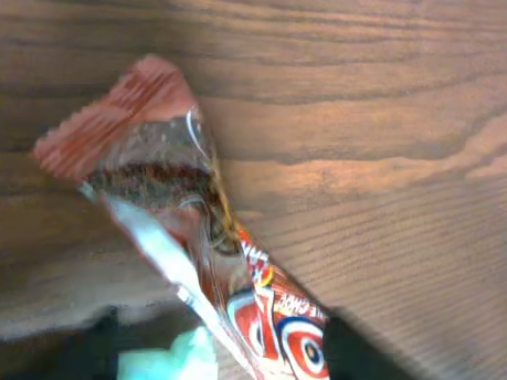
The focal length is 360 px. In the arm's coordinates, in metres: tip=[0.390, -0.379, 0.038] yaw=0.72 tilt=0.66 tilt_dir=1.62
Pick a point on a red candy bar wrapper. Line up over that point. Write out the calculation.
Red candy bar wrapper: pixel (131, 148)
Spot straight below the gripper: (168, 295)
Gap right in the image ~ -0.018 m
Gap up in the image ~ 0.049 m
Image right, in the arm's axes = (cos(yaw), sin(yaw)) = (cos(0.72), sin(0.72)) = (0.752, 0.659)
Image up, in the arm's axes = (-sin(yaw), cos(yaw)) = (-0.659, 0.752)
Move = gap right * image right + gap up * image up = -0.018 * (0.752, 0.659) + 0.049 * (-0.659, 0.752) = (-0.046, 0.025) m
New position = tip + move = (0.390, -0.379) + (-0.046, 0.025) = (0.344, -0.354) m
Length of the move = sqrt((-0.046)**2 + 0.025**2) = 0.052 m
Lined up before the move (within 0.02 m)? 0.052 >= 0.02, so no
